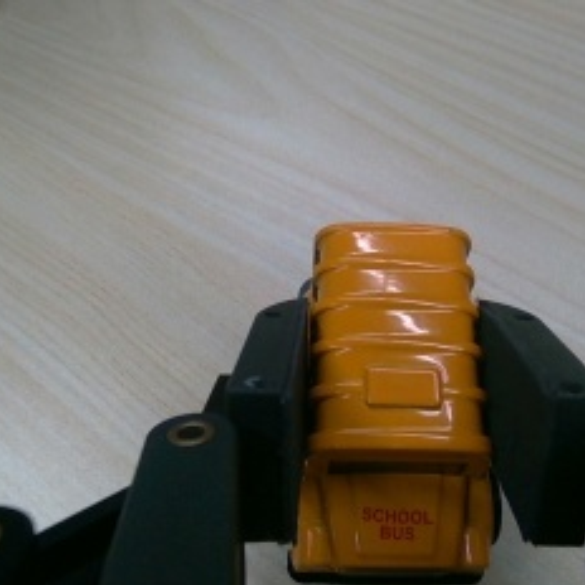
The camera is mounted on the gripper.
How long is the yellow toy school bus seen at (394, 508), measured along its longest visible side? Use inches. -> 2.2
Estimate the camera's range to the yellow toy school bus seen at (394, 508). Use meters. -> 0.082
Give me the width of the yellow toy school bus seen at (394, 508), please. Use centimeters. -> 2.7
